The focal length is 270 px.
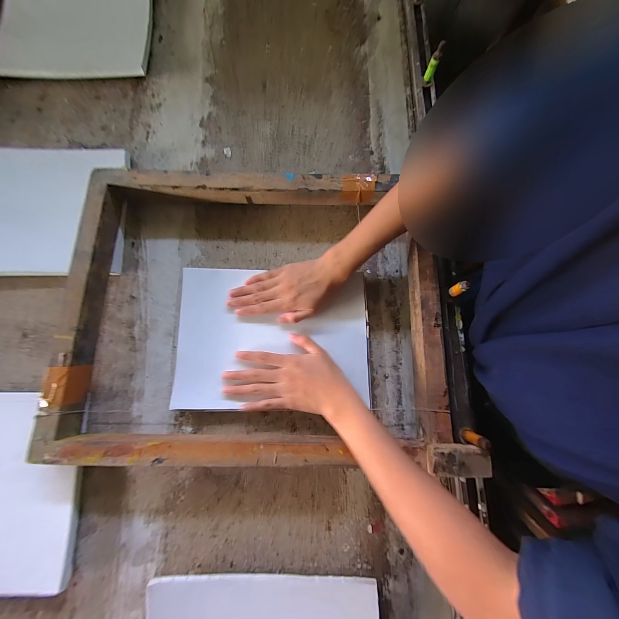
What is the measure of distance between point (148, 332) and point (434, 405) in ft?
1.35

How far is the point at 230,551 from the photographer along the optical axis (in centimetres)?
34.2

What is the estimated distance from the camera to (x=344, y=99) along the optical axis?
1.589ft

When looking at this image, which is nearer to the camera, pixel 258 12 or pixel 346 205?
pixel 346 205

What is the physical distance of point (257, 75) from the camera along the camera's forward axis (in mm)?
482

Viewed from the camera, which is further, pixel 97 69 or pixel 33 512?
pixel 97 69

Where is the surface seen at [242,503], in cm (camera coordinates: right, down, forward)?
(-8.9, 25.6, 35.3)

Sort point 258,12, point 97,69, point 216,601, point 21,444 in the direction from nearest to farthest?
1. point 216,601
2. point 21,444
3. point 97,69
4. point 258,12

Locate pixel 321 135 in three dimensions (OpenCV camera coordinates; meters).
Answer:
(0.022, -0.304, 0.467)

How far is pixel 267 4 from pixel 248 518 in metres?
0.91

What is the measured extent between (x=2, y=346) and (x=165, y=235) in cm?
28.2

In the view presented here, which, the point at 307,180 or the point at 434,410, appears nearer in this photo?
the point at 434,410

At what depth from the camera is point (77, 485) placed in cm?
35.2

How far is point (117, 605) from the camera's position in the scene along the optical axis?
1.083 ft

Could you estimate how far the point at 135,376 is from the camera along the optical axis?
38.5 cm

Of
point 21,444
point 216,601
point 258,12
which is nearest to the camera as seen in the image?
point 216,601

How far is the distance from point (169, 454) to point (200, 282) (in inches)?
9.03

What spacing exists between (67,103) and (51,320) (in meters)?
0.39

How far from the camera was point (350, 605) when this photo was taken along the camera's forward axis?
316 mm

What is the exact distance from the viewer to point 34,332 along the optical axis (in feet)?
1.30

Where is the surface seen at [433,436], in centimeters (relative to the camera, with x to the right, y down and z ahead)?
(15.1, 15.5, 32.5)

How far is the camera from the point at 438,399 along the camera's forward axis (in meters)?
0.34

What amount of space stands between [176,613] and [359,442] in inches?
11.60
